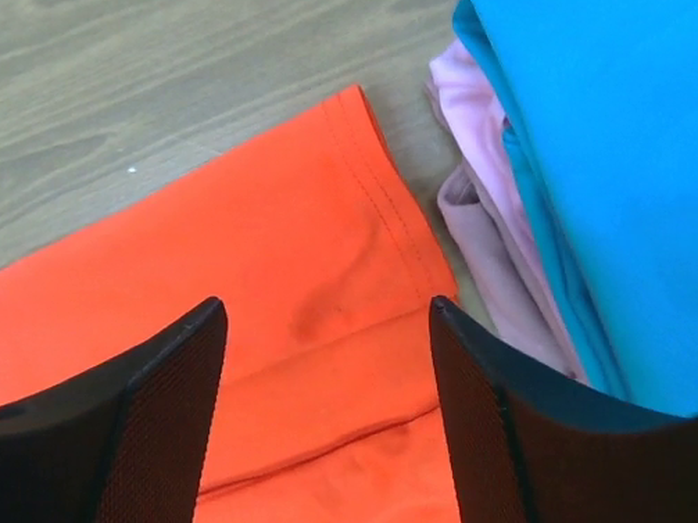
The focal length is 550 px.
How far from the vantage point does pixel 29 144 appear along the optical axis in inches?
10.46

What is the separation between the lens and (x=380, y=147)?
0.736ft

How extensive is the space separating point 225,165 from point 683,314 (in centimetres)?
18.7

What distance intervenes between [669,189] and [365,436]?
168 millimetres

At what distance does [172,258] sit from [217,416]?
80 millimetres

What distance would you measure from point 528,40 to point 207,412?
0.125 meters

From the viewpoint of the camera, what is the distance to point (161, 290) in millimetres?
265

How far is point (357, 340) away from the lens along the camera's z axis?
0.818 feet

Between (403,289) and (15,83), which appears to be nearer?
(403,289)

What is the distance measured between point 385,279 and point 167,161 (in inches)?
4.57

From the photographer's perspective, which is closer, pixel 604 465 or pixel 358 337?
pixel 604 465

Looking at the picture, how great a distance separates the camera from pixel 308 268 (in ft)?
0.817

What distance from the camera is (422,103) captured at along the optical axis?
0.751 feet

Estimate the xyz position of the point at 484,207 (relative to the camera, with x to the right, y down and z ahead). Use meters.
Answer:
(0.052, -0.021, 0.206)

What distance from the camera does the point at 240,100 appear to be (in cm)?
24.3

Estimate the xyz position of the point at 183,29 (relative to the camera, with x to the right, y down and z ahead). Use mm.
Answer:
(-75, -106, 242)

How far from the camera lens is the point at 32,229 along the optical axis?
0.273m

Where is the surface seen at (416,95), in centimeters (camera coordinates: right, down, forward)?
(2.9, -7.1, 22.9)

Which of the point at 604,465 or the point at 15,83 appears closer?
the point at 604,465

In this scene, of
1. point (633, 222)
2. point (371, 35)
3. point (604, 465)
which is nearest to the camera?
point (604, 465)

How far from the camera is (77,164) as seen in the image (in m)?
0.263

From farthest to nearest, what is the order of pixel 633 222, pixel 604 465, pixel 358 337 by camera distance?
pixel 358 337, pixel 633 222, pixel 604 465
